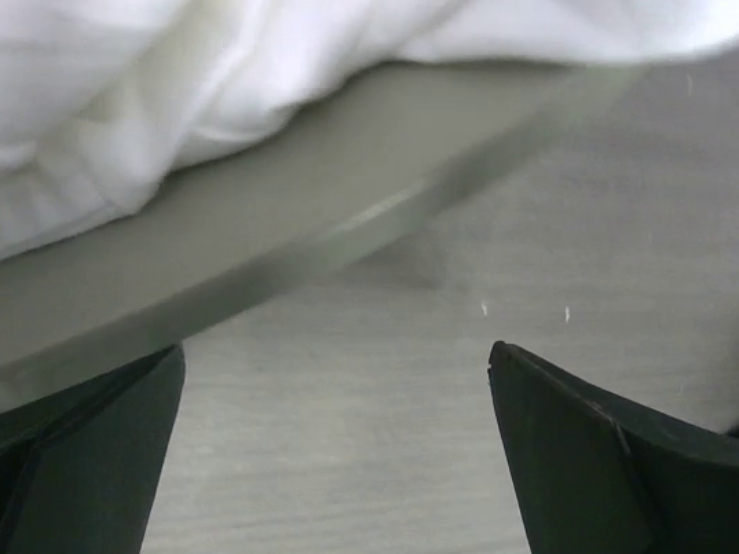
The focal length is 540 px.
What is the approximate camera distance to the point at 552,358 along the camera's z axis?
199mm

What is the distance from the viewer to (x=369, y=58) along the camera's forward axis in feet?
0.40

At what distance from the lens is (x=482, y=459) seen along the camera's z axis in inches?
8.63

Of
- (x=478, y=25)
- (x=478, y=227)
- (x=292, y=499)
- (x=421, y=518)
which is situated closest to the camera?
(x=478, y=25)

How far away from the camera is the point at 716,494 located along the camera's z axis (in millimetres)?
63

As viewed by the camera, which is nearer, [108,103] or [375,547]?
[108,103]

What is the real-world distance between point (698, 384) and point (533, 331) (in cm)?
10.3

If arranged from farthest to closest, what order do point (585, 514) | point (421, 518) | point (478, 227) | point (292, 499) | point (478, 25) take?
1. point (421, 518)
2. point (292, 499)
3. point (478, 227)
4. point (478, 25)
5. point (585, 514)

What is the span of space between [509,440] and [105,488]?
0.302 ft

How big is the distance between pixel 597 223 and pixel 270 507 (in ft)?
0.49

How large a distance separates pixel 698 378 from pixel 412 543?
14.3 centimetres

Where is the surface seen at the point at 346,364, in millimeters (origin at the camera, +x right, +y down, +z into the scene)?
(-8, 28, 170)

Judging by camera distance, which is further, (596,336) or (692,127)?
(596,336)

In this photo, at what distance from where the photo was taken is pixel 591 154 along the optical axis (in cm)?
15.7

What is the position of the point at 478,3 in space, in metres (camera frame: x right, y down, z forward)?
(0.023, -0.058, 0.117)

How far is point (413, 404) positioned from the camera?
0.19m

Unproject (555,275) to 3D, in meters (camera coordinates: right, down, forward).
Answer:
(0.060, 0.000, 0.177)

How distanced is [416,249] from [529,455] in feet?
0.21

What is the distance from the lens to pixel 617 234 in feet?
0.58

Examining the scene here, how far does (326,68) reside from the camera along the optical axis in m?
0.12

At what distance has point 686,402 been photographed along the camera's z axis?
24.2 centimetres

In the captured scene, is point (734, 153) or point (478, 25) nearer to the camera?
point (478, 25)

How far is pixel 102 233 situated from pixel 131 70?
3.5cm
